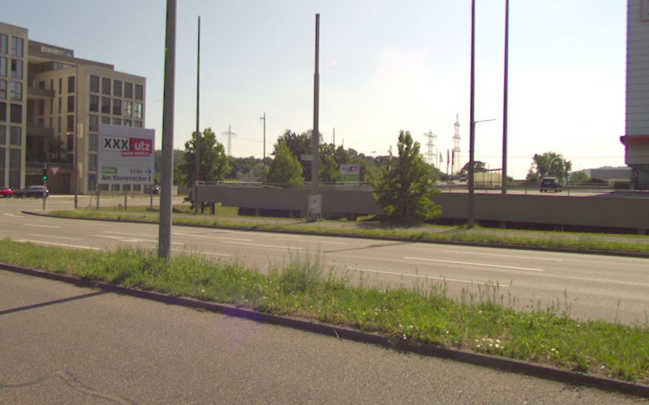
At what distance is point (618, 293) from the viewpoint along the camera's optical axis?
9.07 metres

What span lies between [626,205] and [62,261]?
24.2m

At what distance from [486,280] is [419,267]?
6.34 ft

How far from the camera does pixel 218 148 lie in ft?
181

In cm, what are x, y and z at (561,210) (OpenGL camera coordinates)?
(1061, -32, -2751)

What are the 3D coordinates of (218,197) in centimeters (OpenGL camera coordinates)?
(-830, 39, -4383)

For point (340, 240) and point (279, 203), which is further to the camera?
point (279, 203)

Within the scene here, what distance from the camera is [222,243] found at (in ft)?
56.6

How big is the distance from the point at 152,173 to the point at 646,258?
114ft

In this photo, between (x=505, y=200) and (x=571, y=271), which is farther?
(x=505, y=200)

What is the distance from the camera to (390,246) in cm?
1778

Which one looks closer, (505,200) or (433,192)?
(433,192)

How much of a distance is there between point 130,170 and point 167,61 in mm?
35218

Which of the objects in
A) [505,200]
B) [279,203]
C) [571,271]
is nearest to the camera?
[571,271]

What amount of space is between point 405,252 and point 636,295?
22.9 ft

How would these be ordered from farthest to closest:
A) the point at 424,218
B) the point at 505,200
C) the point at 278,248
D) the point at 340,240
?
the point at 505,200 → the point at 424,218 → the point at 340,240 → the point at 278,248

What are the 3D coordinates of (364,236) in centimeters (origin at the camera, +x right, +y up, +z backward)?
(136, -117, -2080)

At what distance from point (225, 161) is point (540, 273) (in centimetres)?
4550

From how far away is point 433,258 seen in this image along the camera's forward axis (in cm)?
1423

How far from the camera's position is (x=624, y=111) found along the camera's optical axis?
7358 cm

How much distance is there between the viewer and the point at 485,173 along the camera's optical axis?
268 feet

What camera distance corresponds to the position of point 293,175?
6649cm

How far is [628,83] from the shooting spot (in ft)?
241
